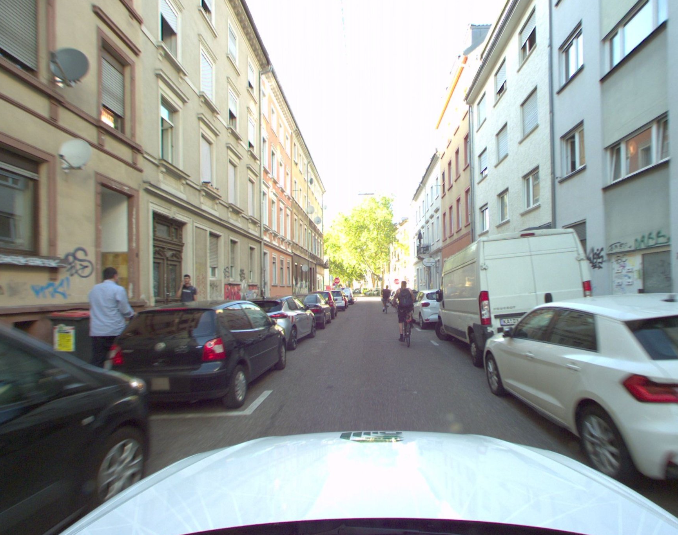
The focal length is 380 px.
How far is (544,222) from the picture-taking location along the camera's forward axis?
39.8 feet

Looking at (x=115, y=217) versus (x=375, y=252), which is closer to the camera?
(x=115, y=217)

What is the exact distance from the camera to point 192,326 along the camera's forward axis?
507 cm

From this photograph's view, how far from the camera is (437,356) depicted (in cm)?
842

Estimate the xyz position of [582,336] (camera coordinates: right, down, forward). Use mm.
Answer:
(2237, 624, 3288)

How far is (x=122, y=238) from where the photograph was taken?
33.8 feet

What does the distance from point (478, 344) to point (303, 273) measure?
96.1 feet

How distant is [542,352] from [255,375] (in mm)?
4071

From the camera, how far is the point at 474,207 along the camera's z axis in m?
20.2

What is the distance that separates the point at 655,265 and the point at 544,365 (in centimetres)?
591

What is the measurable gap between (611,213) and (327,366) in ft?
25.1

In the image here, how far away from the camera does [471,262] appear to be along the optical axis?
710cm

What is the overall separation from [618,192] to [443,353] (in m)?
5.53

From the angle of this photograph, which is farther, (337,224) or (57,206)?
(337,224)

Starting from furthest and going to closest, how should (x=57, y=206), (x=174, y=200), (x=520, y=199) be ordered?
(x=520, y=199) > (x=174, y=200) > (x=57, y=206)

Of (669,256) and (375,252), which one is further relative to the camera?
(375,252)

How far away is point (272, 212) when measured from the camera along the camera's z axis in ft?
83.9

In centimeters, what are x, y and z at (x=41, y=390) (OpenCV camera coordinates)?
(-168, 70, 227)

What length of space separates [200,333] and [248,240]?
15041 mm

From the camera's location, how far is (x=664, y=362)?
2518 millimetres

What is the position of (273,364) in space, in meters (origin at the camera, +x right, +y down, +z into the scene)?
(-1.29, 1.97, 7.76)

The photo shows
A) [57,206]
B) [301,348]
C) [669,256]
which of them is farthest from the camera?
[301,348]

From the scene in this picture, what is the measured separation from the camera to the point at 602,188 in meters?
9.05
